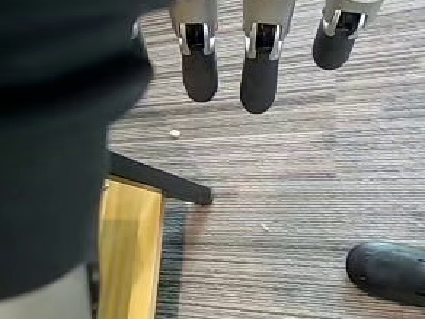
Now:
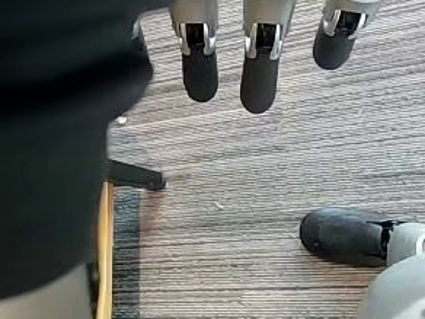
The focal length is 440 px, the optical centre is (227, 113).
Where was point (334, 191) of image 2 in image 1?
[384, 225]
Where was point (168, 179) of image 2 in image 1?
[216, 196]
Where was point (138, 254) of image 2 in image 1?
[181, 266]
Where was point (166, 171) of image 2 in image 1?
[215, 187]
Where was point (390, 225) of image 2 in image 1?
out of view
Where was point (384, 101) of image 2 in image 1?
out of view
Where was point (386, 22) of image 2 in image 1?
out of view
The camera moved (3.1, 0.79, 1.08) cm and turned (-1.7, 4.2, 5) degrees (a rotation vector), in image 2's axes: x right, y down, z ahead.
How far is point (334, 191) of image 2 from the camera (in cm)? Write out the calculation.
In image 1: (384, 225)
Lens distortion: small
Without the rotation = (384, 225) rotated by (1.7, -4.2, -5) degrees = (356, 196)
Parallax in x = 356 − 334 = 22 px
Pixels from centre = 356 − 227 = 129 px
Depth = (focal length × move right − pixels from centre × move ahead) / parallax = (440 × 3.1 − 129 × 1.08) / 22 = (1364 − 139.32) / 22 = 1224.68 / 22 = 55.7 cm
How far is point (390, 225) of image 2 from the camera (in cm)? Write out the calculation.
In image 1: out of view, so can't triangulate
Depth ≈ 49.9 cm
